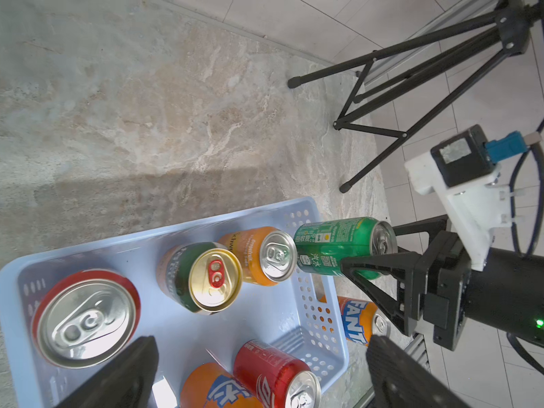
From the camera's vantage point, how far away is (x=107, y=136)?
0.264 meters

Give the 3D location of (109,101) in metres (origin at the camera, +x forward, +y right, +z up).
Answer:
(0.272, -0.195, 0.115)

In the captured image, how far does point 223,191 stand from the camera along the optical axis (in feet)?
1.136

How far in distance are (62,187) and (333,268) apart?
0.305 meters

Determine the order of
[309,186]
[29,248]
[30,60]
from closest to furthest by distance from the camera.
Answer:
[29,248], [30,60], [309,186]

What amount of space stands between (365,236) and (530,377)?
2.087 ft

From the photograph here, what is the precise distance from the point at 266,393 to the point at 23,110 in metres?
0.376

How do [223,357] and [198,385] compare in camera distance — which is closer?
[198,385]

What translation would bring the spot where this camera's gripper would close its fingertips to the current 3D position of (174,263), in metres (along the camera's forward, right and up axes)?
(0.119, -0.090, 0.001)

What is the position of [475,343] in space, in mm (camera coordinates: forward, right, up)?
(568, 504, -323)

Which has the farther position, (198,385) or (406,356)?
(198,385)

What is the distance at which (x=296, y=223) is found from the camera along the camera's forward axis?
372 mm

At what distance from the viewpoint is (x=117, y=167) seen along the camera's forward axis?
0.266m

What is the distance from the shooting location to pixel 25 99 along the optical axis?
0.226 meters

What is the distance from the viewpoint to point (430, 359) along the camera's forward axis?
2.128 feet

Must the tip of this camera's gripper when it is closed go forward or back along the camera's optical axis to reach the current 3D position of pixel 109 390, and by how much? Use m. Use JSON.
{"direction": "back", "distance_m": 0.032}

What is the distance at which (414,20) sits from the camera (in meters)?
0.536

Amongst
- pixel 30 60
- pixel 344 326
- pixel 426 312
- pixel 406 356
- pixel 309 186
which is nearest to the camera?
pixel 406 356

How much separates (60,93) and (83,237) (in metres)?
0.149

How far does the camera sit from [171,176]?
0.303 metres

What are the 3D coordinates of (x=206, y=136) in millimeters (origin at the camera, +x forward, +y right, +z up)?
(342, -100, 94)

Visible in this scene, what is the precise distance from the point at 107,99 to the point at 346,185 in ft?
1.448

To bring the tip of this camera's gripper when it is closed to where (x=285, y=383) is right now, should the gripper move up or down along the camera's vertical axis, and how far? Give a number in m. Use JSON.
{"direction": "down", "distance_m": 0.126}

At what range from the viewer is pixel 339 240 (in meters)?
0.251

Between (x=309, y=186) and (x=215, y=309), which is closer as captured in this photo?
(x=215, y=309)

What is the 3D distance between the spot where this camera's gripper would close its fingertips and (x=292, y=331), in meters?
0.333
